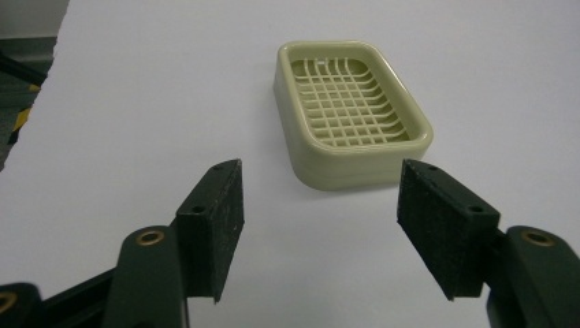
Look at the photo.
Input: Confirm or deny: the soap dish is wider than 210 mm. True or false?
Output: false
